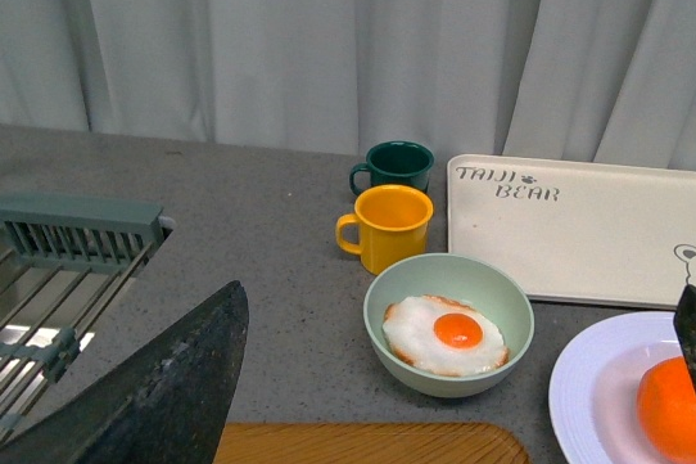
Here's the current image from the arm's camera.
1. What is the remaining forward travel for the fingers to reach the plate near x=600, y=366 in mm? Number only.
212
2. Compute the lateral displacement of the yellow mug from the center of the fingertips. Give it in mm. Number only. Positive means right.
-28
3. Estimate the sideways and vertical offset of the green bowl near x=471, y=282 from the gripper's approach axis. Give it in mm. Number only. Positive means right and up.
(+46, -223)
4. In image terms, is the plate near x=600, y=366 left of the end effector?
no
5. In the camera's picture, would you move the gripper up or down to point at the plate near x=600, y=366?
down
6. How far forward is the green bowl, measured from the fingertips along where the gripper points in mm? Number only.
288
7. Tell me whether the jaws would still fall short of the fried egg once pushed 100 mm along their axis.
yes
